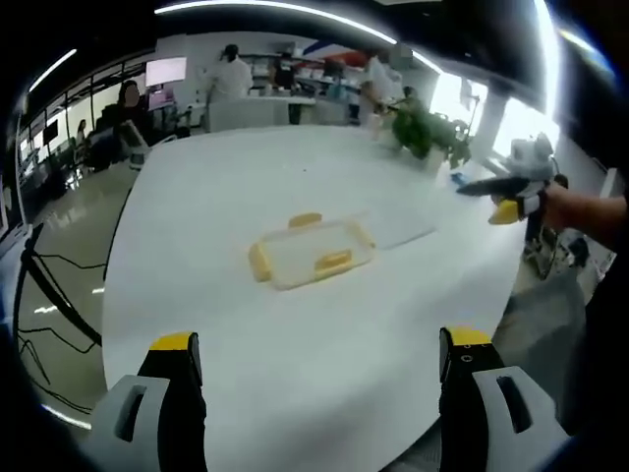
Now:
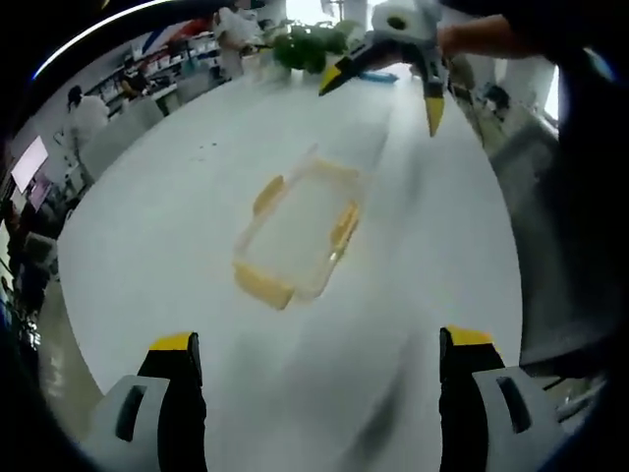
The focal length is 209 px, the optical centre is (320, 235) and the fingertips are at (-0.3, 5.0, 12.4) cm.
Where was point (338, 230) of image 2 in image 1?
[325, 262]
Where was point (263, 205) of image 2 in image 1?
[298, 224]
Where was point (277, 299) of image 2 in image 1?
[259, 274]
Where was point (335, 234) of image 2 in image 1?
[320, 263]
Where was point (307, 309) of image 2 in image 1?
[274, 293]
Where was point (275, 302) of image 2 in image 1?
[257, 275]
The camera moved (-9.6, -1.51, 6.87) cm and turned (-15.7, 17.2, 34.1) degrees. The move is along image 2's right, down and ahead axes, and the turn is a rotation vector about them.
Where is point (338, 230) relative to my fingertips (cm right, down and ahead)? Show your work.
Same point in image 1: (325, 262)
Lens distortion: small
With the camera's turn undone = (325, 262) rotated by (15.7, -17.2, -34.1) degrees = (262, 218)
Shift in x = 262 - 338 = -76 px
Pixels from centre = 262 - 320 = -58 px
Depth = (focal length * move right - pixels from centre * move ahead) / shift = (209 * (-9.6) - (-58) * 6.87) / (-76) = (-2006.4 - (-398.46)) / (-76) = -1607.94 / (-76) = 21.2 cm
Right of the camera = (x - centre x) * depth / focal length = (338 - 320) * 21.2 / 209 = 1.8 cm
Down from the camera = (y - centre y) * depth / focal length = (230 - 235) * 21.2 / 209 = -0.5 cm
From the fingertips = (right, down, depth) - fingertips = (1.8, -0.5, 21.2) - (-0.3, 5.0, 12.4) = (2.1, -5.5, 8.8) cm
Would the fingertips close on that exact spot? no
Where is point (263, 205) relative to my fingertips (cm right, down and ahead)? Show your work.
Same point in image 1: (298, 224)
Lens distortion: small
With the camera's turn undone = (298, 224) rotated by (15.7, -17.2, -34.1) degrees = (210, 200)
Shift in x = 210 - 263 = -53 px
Pixels from centre = 210 - 320 = -110 px
Depth = (focal length * move right - pixels from centre * move ahead) / shift = (209 * (-9.6) - (-110) * 6.87) / (-53) = (-2006.4 - (-755.7)) / (-53) = -1250.7 / (-53) = 23.6 cm
Right of the camera ~ -6.6 cm
Down from the camera ~ -3.6 cm
From the fingertips = (right, down, depth) - fingertips = (-6.6, -3.6, 23.6) - (-0.3, 5.0, 12.4) = (-6.3, -8.6, 11.2) cm
Would the fingertips close on that exact spot? no
